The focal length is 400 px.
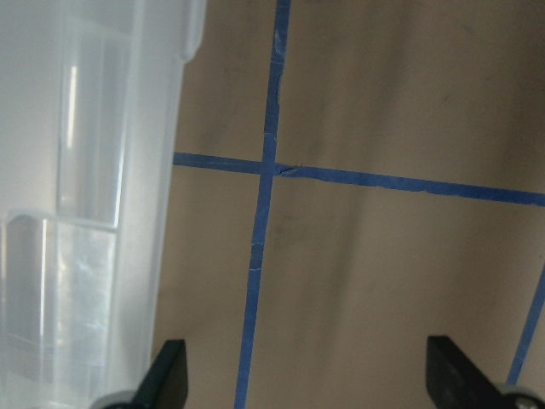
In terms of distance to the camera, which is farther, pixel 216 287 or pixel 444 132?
pixel 216 287

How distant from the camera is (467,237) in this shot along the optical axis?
31.7cm

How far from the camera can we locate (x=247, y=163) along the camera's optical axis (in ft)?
0.990

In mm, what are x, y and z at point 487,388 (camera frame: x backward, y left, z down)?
(-110, -60, 52)

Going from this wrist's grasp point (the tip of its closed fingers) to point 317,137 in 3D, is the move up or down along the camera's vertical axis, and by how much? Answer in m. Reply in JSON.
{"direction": "up", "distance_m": 0.108}

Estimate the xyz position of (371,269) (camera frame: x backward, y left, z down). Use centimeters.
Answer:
(-32.5, -8.0, 5.3)

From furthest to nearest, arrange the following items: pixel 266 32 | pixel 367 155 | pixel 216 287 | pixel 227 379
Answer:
pixel 227 379
pixel 216 287
pixel 367 155
pixel 266 32

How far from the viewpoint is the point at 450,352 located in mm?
130

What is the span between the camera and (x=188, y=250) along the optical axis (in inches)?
12.65

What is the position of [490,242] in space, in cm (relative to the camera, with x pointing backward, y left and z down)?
(-31.8, -17.4, 3.0)

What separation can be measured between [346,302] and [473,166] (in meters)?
0.147

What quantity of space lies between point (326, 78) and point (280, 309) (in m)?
0.189

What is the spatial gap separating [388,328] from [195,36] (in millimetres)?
279

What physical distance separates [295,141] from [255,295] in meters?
0.132

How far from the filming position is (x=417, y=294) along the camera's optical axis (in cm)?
33.1

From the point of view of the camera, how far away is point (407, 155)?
0.300 meters

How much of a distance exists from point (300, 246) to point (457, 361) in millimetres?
200

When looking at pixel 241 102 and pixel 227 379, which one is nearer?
pixel 241 102

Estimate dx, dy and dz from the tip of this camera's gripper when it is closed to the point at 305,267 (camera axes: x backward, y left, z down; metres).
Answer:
(-0.164, -0.014, -0.006)

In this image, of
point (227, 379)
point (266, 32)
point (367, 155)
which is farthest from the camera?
point (227, 379)

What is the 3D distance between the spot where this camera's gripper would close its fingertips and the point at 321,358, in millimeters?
205

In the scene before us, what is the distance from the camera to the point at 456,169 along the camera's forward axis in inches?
11.90

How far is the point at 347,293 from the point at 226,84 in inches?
7.57

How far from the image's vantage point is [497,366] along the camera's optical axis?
349 mm

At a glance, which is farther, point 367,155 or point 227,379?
point 227,379

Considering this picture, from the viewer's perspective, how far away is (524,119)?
292 millimetres

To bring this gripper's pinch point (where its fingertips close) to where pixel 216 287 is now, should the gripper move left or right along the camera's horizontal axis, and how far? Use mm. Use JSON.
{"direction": "left", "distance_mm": 60}
